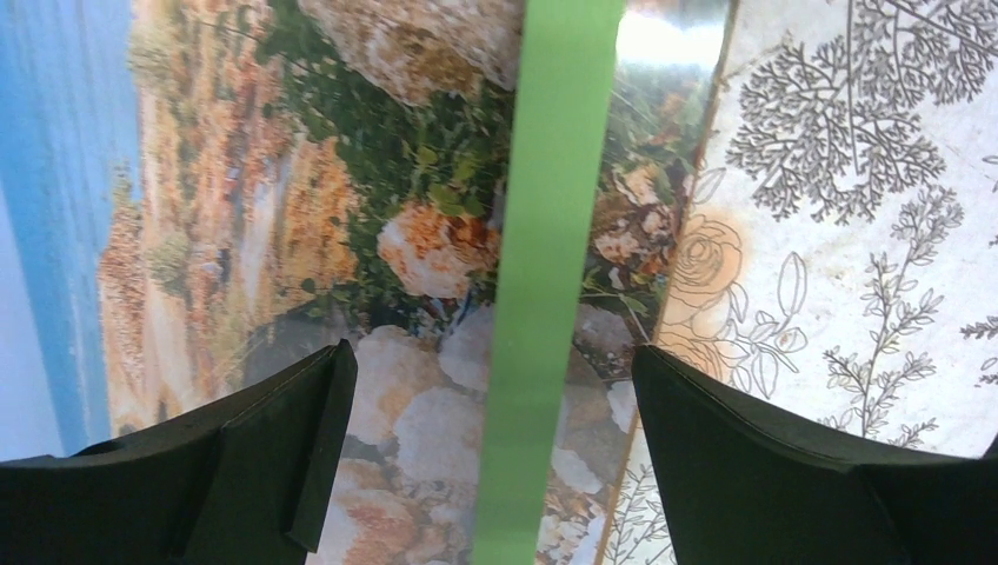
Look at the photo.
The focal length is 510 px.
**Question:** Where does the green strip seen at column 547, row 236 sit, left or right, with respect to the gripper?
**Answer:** right

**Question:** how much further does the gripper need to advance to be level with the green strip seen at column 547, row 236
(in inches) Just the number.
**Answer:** 0.4

